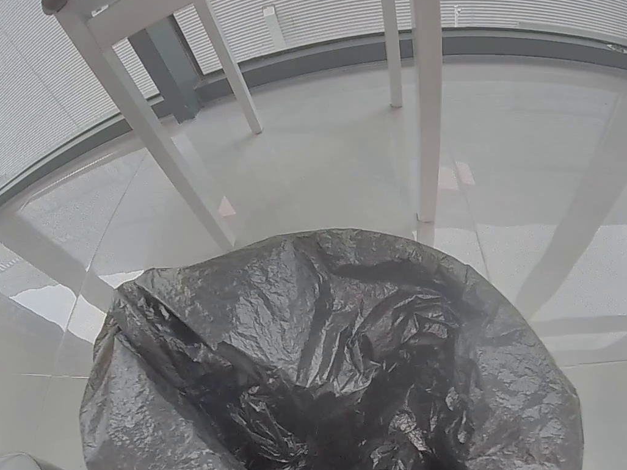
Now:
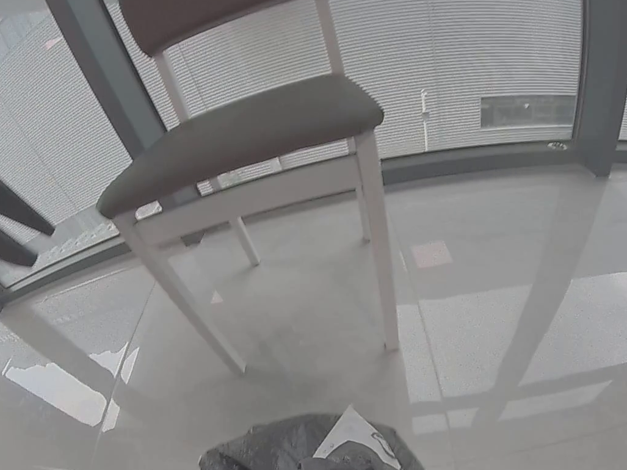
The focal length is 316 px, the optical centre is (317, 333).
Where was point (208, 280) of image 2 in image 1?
[201, 153]
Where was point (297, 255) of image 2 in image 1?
[307, 122]
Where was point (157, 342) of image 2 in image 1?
[136, 223]
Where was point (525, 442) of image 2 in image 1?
[595, 354]
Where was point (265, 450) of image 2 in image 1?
[215, 287]
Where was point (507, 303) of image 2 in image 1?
[569, 187]
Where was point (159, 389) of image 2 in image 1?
[133, 274]
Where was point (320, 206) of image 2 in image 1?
[338, 76]
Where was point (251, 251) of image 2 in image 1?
[253, 117]
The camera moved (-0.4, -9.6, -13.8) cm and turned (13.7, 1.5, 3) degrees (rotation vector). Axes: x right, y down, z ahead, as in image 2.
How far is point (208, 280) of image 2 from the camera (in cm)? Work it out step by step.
In image 1: (201, 153)
Lens distortion: too large to triangulate
Depth by eye ≈ 90.8 cm
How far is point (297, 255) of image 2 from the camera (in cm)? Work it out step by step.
In image 1: (307, 122)
Lens distortion: too large to triangulate
Depth by eye ≈ 87.3 cm
